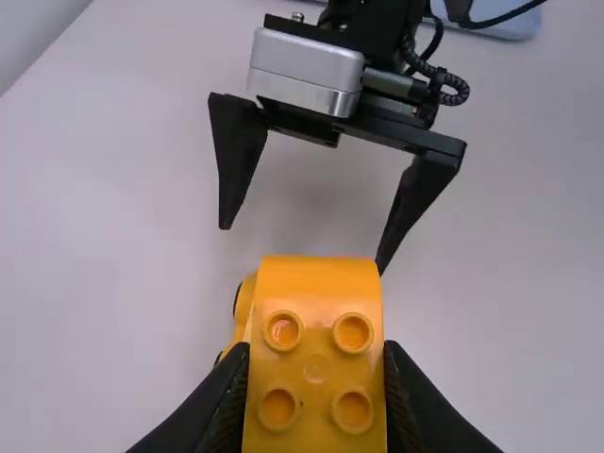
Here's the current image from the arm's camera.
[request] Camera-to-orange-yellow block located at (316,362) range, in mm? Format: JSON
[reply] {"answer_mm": 87}
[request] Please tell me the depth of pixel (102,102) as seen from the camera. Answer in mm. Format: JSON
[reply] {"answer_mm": 358}
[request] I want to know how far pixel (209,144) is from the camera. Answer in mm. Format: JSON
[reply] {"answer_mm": 336}
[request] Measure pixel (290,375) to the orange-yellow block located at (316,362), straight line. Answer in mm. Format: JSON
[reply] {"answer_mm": 7}
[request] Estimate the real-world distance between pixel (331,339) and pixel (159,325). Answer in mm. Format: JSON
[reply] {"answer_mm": 207}
